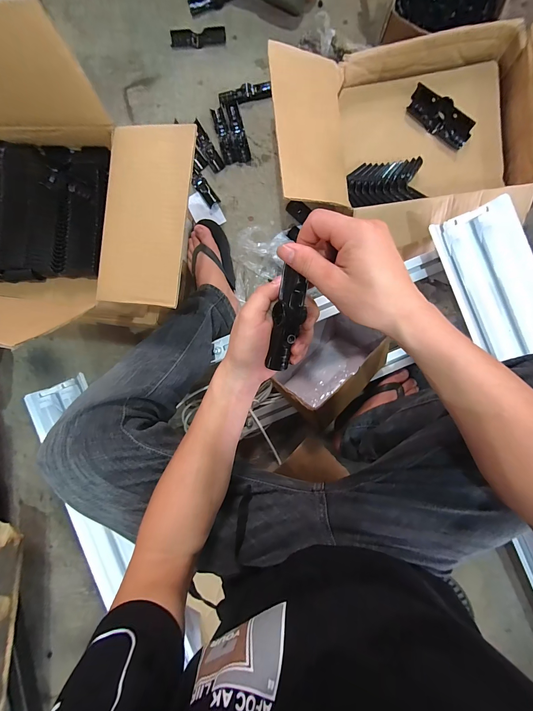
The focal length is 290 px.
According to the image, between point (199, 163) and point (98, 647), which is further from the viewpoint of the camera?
point (199, 163)

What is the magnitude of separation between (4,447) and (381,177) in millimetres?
1130

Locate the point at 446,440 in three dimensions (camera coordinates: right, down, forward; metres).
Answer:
(0.205, 0.097, 0.334)

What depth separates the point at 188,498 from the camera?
0.32 metres

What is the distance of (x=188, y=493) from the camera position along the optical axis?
321 millimetres

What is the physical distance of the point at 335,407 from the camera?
0.52 m

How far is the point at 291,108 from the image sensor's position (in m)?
0.50

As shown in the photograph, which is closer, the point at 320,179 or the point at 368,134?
the point at 320,179

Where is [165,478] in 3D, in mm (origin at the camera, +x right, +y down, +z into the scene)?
(-115, 140, 333)

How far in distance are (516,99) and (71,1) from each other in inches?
41.34

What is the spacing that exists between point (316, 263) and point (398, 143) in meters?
0.52

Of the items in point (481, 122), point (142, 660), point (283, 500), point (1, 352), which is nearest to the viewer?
point (142, 660)

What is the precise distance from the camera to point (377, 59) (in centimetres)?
55.0

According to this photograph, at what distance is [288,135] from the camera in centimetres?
49.2

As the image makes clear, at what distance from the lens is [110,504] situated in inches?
13.40

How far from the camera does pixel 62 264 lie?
1.604 ft

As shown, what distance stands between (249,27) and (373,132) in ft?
1.37

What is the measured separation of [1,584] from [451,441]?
0.99 m

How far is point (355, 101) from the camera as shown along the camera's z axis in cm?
57.7

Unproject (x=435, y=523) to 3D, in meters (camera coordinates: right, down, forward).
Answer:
(0.198, 0.198, 0.344)

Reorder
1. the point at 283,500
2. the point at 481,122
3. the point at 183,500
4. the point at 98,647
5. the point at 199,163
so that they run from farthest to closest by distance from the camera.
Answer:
the point at 199,163 → the point at 481,122 → the point at 283,500 → the point at 183,500 → the point at 98,647

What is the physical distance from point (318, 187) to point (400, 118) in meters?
0.25

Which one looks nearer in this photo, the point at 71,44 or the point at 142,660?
the point at 142,660
